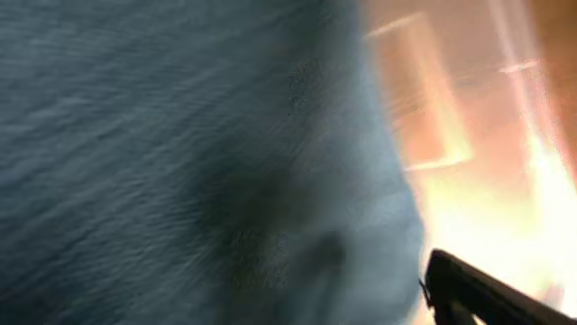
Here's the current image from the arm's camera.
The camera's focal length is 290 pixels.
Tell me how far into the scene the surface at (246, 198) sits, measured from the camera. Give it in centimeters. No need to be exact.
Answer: 12
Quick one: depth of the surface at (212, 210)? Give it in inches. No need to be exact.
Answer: 4
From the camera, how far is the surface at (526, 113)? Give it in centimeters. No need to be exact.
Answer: 37
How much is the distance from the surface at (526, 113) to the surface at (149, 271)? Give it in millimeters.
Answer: 459
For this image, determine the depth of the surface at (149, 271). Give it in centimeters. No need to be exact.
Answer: 9
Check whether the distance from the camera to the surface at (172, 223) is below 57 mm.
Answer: no
